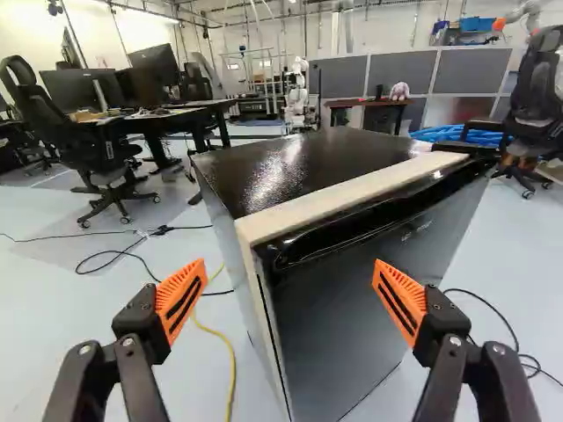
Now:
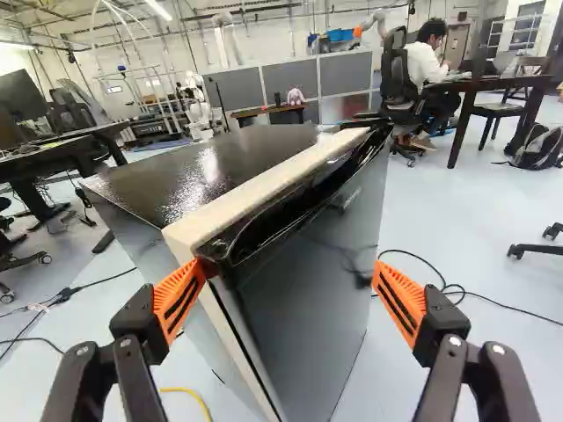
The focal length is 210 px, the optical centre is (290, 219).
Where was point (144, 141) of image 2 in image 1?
[245, 117]
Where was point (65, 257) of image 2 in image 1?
[169, 201]
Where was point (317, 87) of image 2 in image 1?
[429, 83]
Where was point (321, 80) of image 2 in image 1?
[436, 75]
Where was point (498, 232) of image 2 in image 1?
out of view
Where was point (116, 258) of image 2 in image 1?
[202, 213]
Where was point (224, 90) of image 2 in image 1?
[326, 77]
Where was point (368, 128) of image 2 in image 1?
[465, 156]
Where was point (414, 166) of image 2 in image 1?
[531, 199]
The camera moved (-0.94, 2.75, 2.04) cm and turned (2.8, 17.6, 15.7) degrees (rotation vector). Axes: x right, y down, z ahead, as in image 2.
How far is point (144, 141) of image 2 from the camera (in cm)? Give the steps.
Match in image 1: (245, 117)
Lens distortion: small
Corrected for the turn = (245, 117) rotated by (-2.8, -17.6, -15.7) degrees = (143, 143)
Disparity in y = 143 − 141 = 2 px, too small to triangulate
Estimated depth ≈ 521.5 cm
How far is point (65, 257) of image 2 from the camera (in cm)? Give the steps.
Match in image 1: (169, 201)
Lens distortion: too large to triangulate
Estimated depth ≈ 161.6 cm
